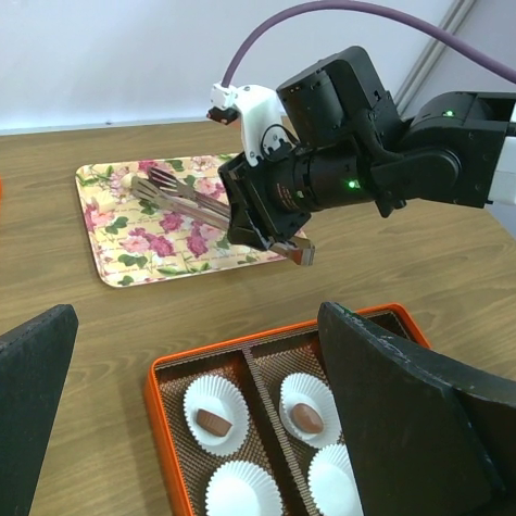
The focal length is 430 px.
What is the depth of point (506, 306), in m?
0.629
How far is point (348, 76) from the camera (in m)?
0.306
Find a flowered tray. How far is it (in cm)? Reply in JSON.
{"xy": [142, 243], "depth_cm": 55.8}
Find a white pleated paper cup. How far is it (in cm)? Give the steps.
Position in the image: (241, 491)
Endpoints: (206, 491), (278, 491)
Span in pixels = 278 − 206 = 72 px
True span ≈ 6.7 cm
Depth = focal length × true span / span in pixels = 430 × 6.7 / 72 = 40.0 cm
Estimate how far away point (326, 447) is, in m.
0.419
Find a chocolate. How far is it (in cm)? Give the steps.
Position in the image: (210, 423)
Endpoints: (197, 416), (229, 432)
Span in pixels = √((229 − 197)² + (432 − 416)²) = 36 px
True span ≈ 3.5 cm
Depth = focal length × true span / span in pixels = 430 × 3.5 / 36 = 41.8 cm
